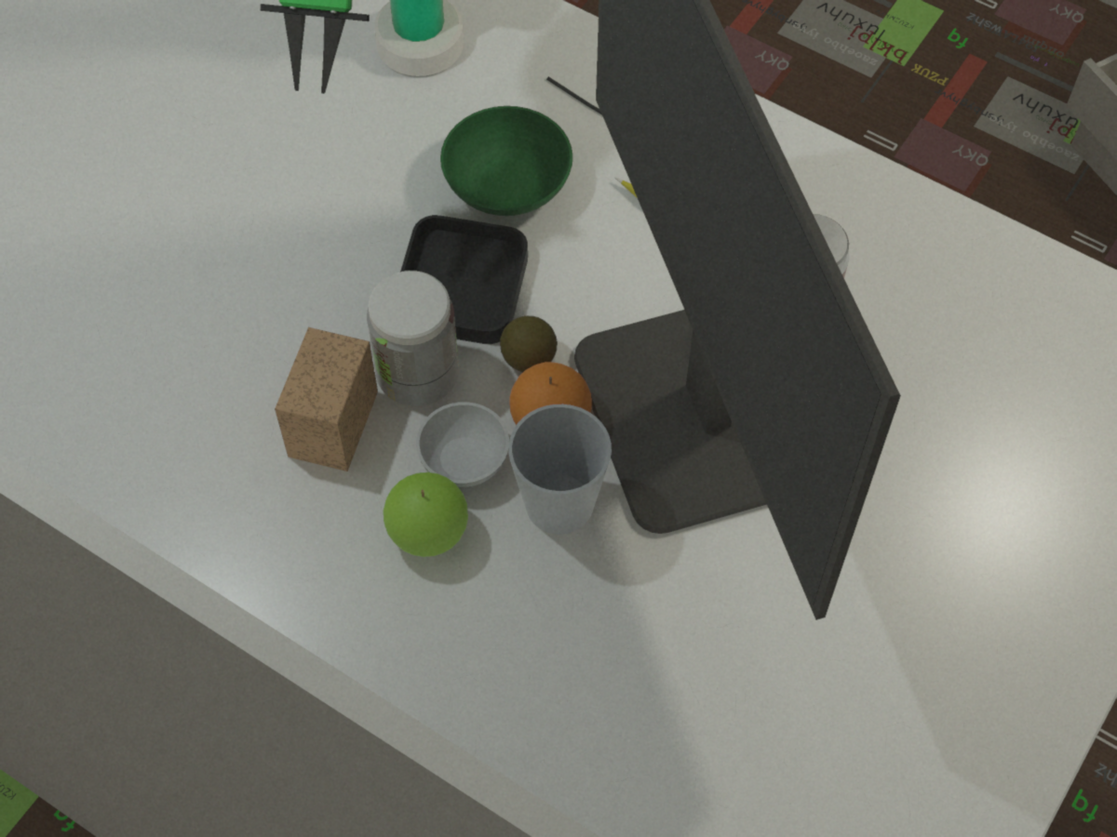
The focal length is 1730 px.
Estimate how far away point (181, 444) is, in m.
1.612
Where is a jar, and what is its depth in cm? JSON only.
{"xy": [412, 338], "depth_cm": 153.1}
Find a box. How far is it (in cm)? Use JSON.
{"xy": [327, 399], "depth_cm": 153.2}
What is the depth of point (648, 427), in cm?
161.1
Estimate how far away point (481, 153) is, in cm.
177.3
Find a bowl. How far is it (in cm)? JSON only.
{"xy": [506, 160], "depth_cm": 177.5}
